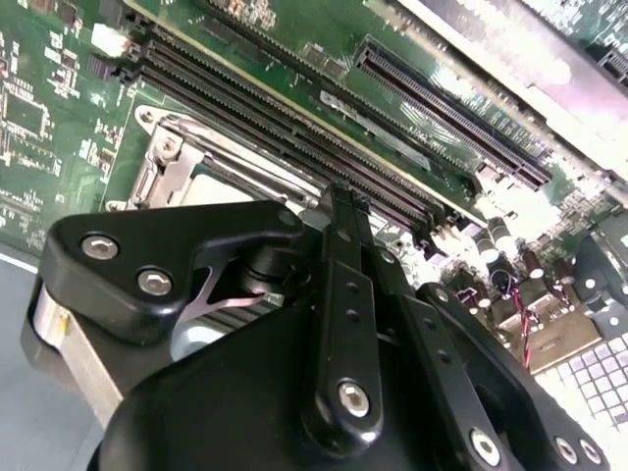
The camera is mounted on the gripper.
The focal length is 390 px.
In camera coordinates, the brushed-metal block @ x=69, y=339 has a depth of 72 mm.
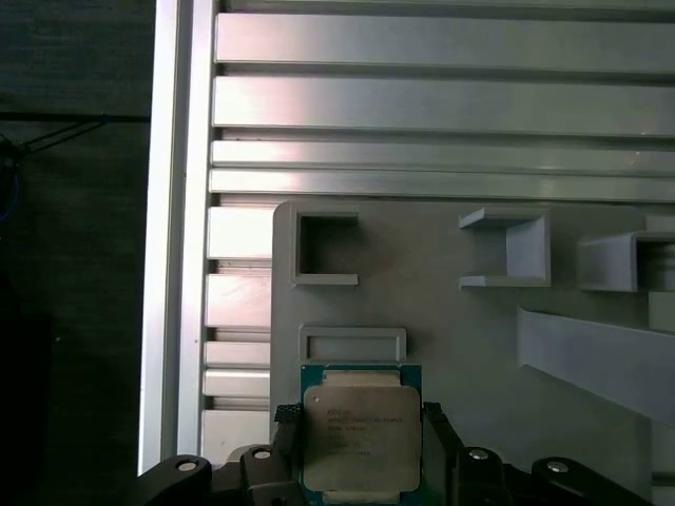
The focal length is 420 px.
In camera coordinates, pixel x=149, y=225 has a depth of 248 mm.
